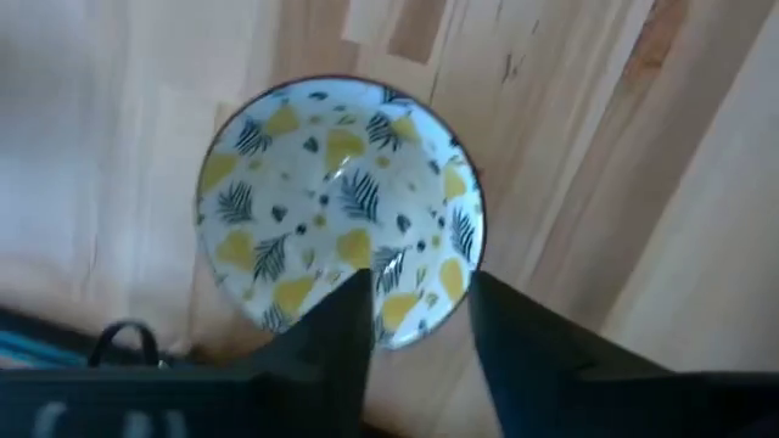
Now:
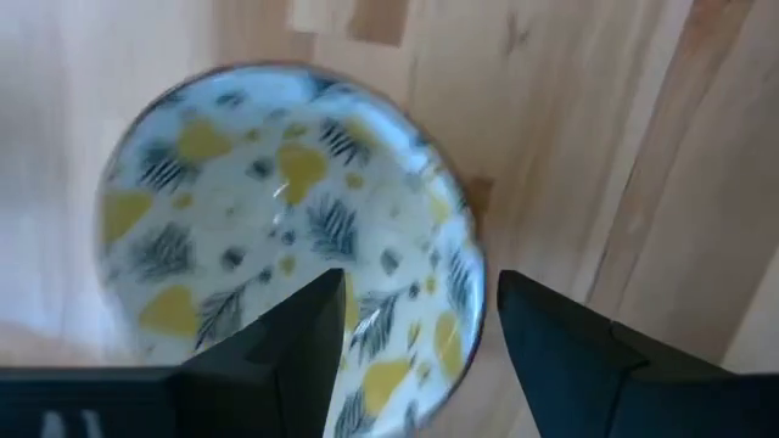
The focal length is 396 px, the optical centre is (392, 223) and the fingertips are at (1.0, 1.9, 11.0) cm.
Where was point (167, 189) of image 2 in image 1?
[247, 154]
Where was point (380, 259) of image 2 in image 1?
[396, 221]
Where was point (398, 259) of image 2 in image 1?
[410, 222]
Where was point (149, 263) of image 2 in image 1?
[225, 211]
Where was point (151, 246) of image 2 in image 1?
[229, 198]
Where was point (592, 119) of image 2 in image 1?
[552, 138]
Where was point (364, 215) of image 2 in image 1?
[385, 188]
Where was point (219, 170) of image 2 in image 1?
[284, 144]
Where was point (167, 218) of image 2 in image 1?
[241, 177]
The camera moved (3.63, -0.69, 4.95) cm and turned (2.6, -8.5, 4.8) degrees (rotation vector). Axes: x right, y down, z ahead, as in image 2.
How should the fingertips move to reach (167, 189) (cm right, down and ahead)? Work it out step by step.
Match in image 1: (247, 154)
Lens distortion: small
With the camera's turn undone = (247, 154) rotated by (-2.6, 8.5, -4.8) degrees = (307, 184)
Shift in x = 307 - 167 = 140 px
Pixels from centre = 307 - 392 = -85 px
Depth = (focal length * move right - pixels from centre * move ahead) / shift = (396 * 3.63 - (-85) * 4.95) / 140 = (1437.48 - (-420.75)) / 140 = 1858.23 / 140 = 13.3 cm
Right of the camera = (x - centre x) * depth / focal length = (167 - 392) * 13.3 / 396 = -7.6 cm
Down from the camera = (y - centre y) * depth / focal length = (189 - 223) * 13.3 / 396 = -1.1 cm
From the fingertips = (right, down, depth) - fingertips = (-7.6, -1.1, 13.3) - (1.0, 1.9, 11.0) = (-8.6, -3.0, 2.3) cm
Would closing now pinch that exact spot? no
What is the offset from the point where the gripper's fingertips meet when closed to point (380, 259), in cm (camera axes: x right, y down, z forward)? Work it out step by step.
Match in image 1: (396, 221)
Lens distortion: small
With the camera's turn undone = (396, 221) rotated by (-2.6, 8.5, -4.8) degrees = (456, 236)
Shift in x = 456 - 380 = 76 px
Pixels from centre = 456 - 392 = 64 px
Depth = (focal length * move right - pixels from centre * move ahead) / shift = (396 * 3.63 - 64 * 4.95) / 76 = (1437.48 - 316.8) / 76 = 1120.68 / 76 = 14.7 cm
Right of the camera = (x - centre x) * depth / focal length = (380 - 392) * 14.7 / 396 = -0.4 cm
Down from the camera = (y - centre y) * depth / focal length = (259 - 223) * 14.7 / 396 = 1.3 cm
From the fingertips = (right, down, depth) - fingertips = (-0.4, 1.3, 14.7) - (1.0, 1.9, 11.0) = (-1.4, -0.6, 3.7) cm
Would closing now pinch that exact spot? no
